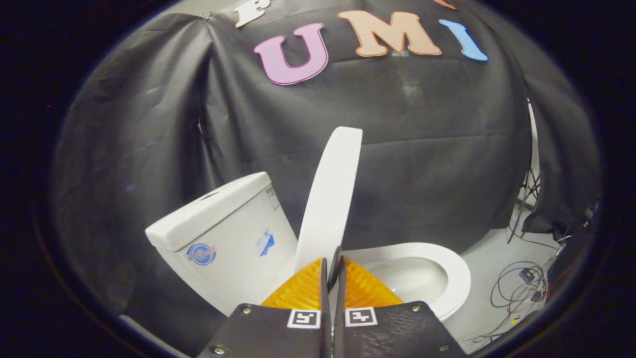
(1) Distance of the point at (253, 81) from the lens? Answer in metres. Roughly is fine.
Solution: 0.71m
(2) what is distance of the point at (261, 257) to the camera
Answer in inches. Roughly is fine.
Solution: 14in
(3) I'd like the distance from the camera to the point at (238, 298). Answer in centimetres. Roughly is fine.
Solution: 26cm
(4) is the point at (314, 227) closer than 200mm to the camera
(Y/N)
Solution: Y
